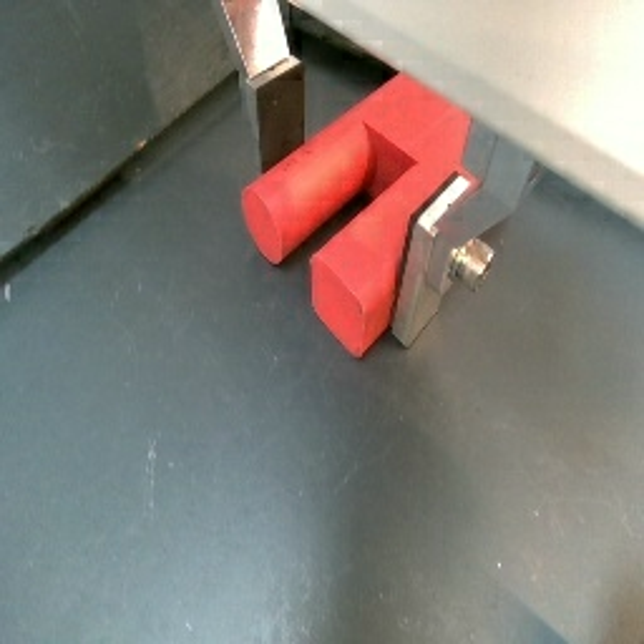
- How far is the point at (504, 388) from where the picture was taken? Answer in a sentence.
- The estimated depth of the point at (504, 388) from the camera is 12.6 cm.
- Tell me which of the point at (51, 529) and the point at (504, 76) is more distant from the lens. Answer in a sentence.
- Measured from the camera, the farther of the point at (51, 529) and the point at (504, 76) is the point at (51, 529).
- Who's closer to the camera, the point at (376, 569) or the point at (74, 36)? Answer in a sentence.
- Between the point at (376, 569) and the point at (74, 36), the one that comes first in depth is the point at (376, 569).
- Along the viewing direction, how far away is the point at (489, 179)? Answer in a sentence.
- In camera coordinates, the point at (489, 179) has a depth of 10.2 cm.
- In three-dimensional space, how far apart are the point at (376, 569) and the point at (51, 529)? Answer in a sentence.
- The distance from the point at (376, 569) to the point at (51, 529) is 9.1 cm.
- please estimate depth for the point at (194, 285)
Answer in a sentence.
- The camera sees the point at (194, 285) at a depth of 14.9 cm.
